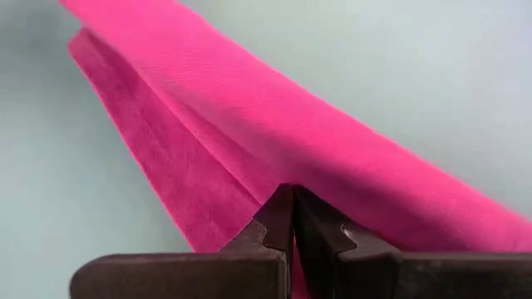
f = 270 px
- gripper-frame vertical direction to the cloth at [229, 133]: up
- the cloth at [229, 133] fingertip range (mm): 43
